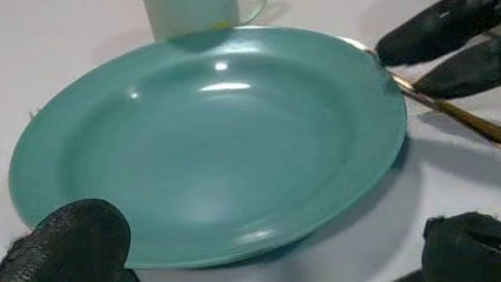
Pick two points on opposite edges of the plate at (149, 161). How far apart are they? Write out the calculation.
True span ≈ 22.6 cm
Edge pixels: (11, 193), (405, 104)
Apparent span = √((405 - 11)² + (193 - 104)²) = 404 px
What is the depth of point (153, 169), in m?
0.308
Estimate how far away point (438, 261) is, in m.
0.093
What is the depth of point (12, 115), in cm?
39.9
